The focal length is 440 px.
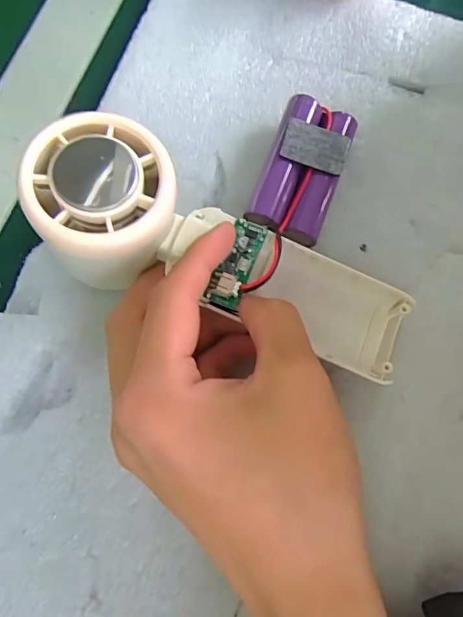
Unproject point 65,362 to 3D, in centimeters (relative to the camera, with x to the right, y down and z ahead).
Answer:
(-7.5, 2.4, 19.7)

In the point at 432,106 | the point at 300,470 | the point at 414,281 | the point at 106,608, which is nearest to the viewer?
the point at 300,470

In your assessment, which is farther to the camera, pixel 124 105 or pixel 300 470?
pixel 124 105

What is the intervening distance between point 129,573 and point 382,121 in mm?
243

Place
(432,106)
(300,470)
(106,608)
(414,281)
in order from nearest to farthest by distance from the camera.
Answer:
(300,470)
(106,608)
(414,281)
(432,106)

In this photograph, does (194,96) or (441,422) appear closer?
(441,422)

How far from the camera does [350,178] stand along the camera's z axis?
0.221 metres

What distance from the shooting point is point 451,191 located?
0.725ft

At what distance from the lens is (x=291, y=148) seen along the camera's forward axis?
19.9 cm

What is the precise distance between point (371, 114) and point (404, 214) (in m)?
0.058

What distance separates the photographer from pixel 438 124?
0.230 metres

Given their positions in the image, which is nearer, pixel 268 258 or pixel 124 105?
pixel 268 258

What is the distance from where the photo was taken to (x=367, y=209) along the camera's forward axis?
218mm

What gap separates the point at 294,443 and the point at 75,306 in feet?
0.404

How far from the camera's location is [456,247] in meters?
0.214

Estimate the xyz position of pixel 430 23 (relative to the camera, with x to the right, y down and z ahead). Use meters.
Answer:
(0.108, -0.155, 0.239)

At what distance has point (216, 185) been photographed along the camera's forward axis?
0.731 ft

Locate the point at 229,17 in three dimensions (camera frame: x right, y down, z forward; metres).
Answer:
(-0.001, -0.161, 0.244)

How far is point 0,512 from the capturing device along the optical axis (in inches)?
7.21

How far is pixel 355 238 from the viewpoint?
0.215 meters

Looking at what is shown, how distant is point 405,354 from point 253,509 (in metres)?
0.111

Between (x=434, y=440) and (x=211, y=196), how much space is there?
155 mm

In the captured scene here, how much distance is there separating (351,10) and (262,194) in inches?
4.99
